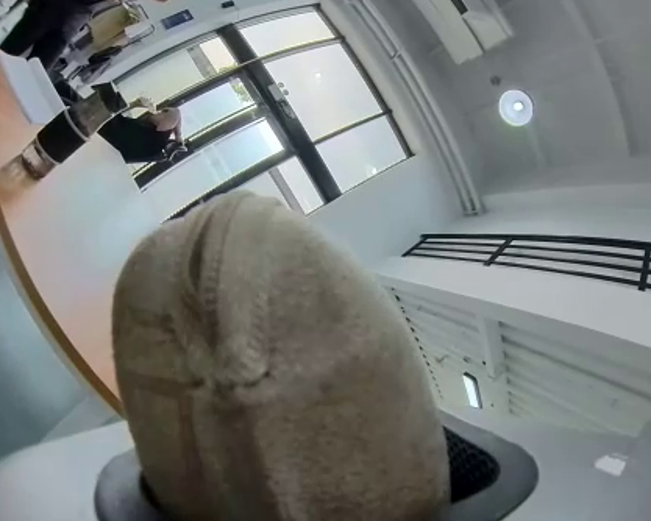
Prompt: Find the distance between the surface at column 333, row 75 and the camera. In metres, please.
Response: 3.537 metres

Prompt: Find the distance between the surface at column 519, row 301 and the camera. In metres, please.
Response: 1.531 metres

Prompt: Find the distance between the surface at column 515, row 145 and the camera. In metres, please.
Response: 3.341 metres

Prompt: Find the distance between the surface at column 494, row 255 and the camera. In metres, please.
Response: 2.352 metres

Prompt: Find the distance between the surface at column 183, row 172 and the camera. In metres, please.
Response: 2.977 metres

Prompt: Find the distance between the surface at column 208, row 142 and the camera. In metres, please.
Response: 3.017 metres

